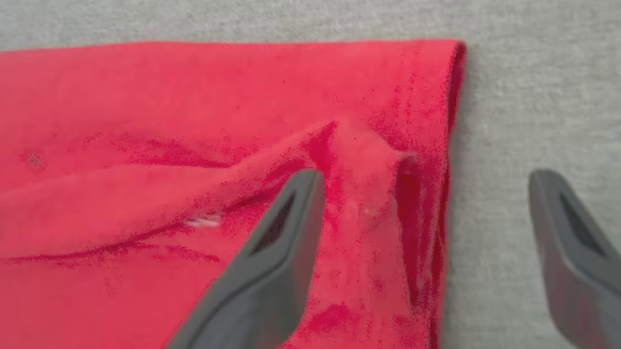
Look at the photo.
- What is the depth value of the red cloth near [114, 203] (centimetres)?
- roughly 18.3 centimetres
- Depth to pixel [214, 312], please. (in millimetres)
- roughly 79 millimetres
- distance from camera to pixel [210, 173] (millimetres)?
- roughly 165 millimetres
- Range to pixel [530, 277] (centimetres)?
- roughly 13.0 centimetres
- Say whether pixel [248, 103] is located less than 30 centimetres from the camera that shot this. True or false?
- true
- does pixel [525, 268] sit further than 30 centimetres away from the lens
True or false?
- false
